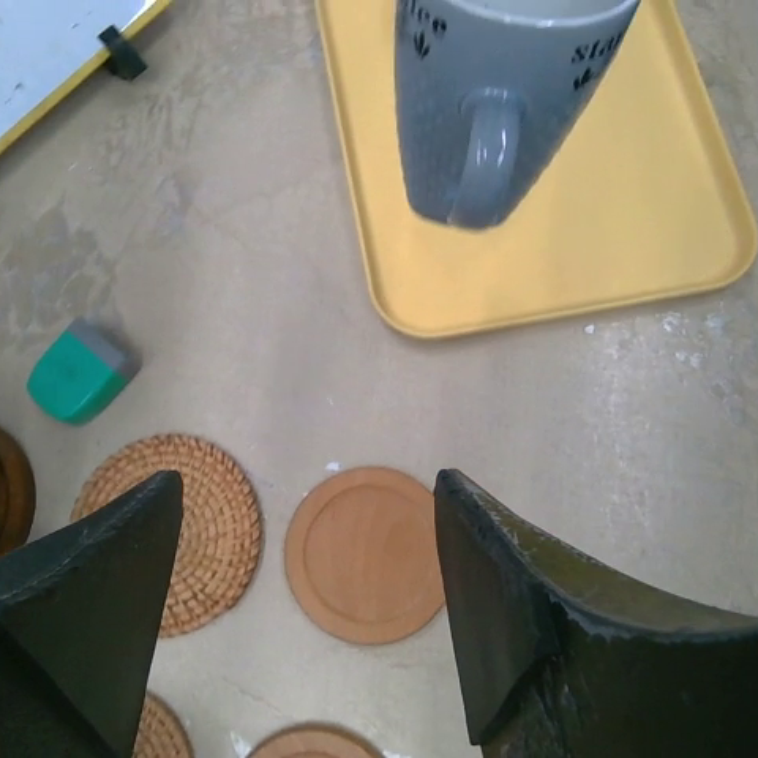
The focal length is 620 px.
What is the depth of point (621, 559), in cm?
31.6
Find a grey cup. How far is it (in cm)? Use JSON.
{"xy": [496, 75], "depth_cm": 16.8}
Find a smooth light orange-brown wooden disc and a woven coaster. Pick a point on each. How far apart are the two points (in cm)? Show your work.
Smooth light orange-brown wooden disc: pixel (359, 544), depth ≈ 32.2 cm
Woven coaster: pixel (223, 532), depth ≈ 33.0 cm
Difference in the image plane ≈ 7.3 cm
Depth difference = 33.0 - 32.2 = 0.8 cm
Total distance = √(difference in the image plane² + depth difference²) = √(7.3² + 0.8²) = 7.3 cm
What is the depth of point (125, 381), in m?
0.36
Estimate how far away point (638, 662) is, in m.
0.05
